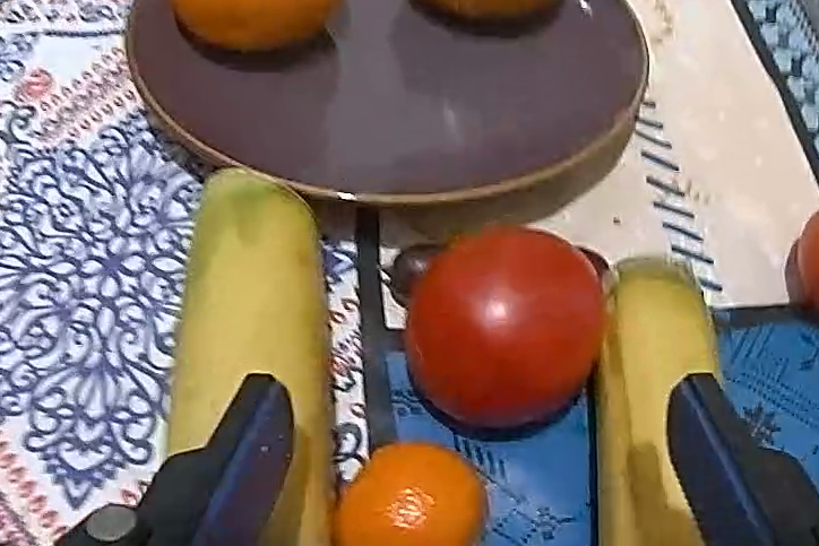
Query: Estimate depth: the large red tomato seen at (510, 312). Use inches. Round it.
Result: 6 inches
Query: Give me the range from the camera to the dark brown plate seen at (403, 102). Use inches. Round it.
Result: 9 inches
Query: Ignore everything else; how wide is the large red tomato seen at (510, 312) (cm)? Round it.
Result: 5 centimeters
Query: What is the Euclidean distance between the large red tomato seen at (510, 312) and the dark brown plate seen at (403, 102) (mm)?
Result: 109 millimeters
